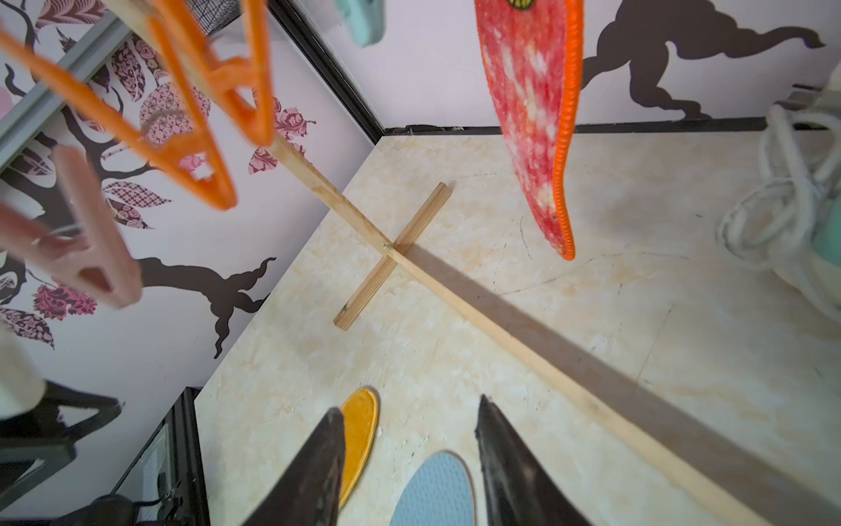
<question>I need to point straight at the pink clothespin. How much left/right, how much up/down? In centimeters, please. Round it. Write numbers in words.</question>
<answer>left eleven centimetres, then up four centimetres</answer>
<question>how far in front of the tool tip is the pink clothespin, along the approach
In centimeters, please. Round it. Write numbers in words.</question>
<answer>two centimetres</answer>
